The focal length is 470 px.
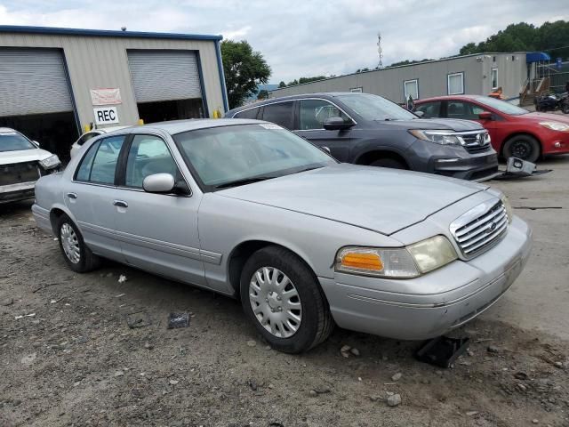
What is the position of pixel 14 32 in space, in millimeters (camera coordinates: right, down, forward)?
(-8265, -5542, 14336)

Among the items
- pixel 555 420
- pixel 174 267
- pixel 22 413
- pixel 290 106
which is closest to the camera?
pixel 555 420

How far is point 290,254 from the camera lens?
9.47 feet

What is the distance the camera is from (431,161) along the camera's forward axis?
20.1 ft

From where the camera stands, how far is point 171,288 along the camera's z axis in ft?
14.7

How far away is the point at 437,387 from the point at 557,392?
1.99 feet

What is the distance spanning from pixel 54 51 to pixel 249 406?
1621cm

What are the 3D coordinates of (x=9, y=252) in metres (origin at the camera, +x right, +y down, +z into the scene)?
(-3.74, 0.53, 6.37)

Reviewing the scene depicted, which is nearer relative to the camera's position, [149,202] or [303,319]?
[303,319]

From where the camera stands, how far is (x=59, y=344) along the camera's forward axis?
3543mm

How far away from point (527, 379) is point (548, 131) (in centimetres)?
770

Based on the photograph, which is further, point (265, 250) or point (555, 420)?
point (265, 250)

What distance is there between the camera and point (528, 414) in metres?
2.35

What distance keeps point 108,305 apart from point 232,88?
49.6 metres

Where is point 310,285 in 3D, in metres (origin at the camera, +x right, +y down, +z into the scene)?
(0.16, 0.42, 2.78)

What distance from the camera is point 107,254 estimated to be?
4500mm

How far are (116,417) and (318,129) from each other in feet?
17.5

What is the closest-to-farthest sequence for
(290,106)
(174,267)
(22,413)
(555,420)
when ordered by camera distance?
(555,420) < (22,413) < (174,267) < (290,106)

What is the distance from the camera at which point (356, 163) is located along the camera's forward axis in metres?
6.65

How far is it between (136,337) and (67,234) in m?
2.07

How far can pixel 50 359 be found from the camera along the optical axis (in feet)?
10.9

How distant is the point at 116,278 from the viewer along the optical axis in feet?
16.1

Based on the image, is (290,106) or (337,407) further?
(290,106)
